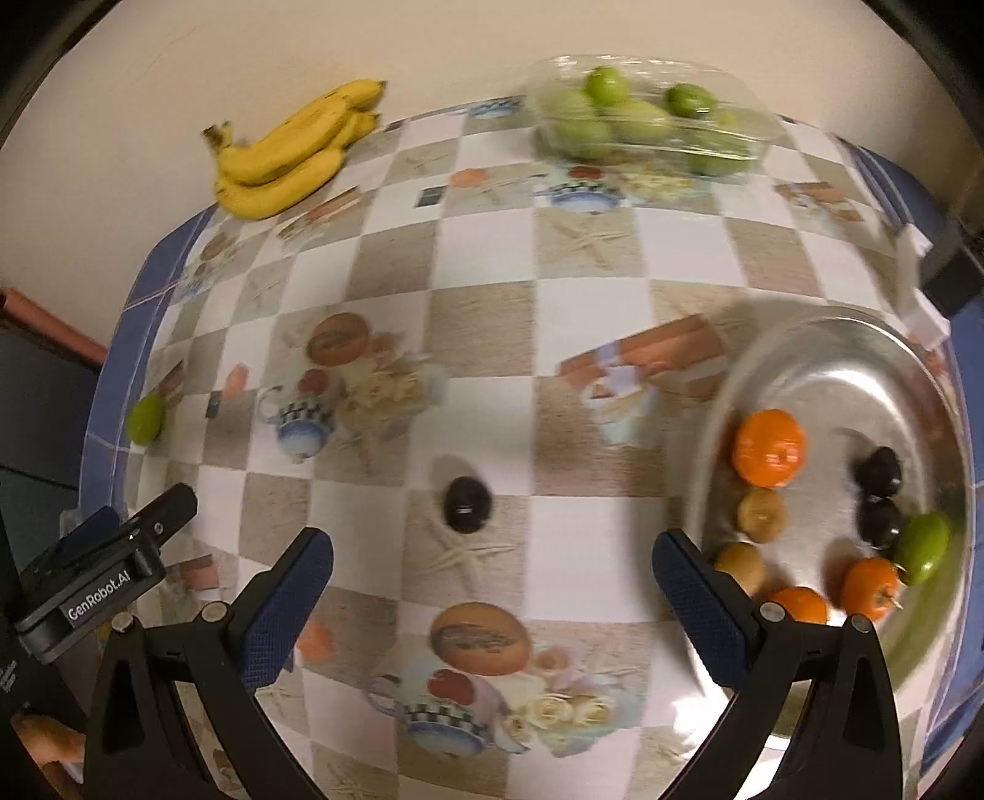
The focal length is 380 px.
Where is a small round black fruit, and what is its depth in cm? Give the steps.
Pixel: (466, 498)
Edges: (460, 533), (474, 478)
Apparent size = √((474 − 460)² + (533 − 478)²) = 57 px
True size ≈ 2.6 cm
Distance from the camera = focal length × true size ÷ apparent size = 380 × 2.6 ÷ 57 = 17.3 cm
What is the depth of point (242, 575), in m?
0.209
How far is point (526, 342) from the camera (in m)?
0.203
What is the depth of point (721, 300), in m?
0.183
